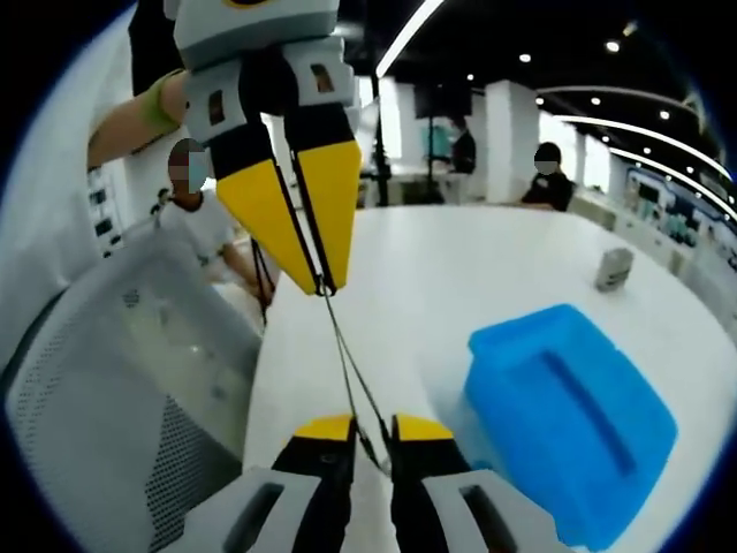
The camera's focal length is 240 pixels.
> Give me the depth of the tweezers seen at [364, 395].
17.6 centimeters
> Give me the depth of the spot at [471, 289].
29.8 centimeters
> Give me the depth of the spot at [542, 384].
16.1 centimeters
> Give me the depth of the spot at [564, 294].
27.7 centimeters
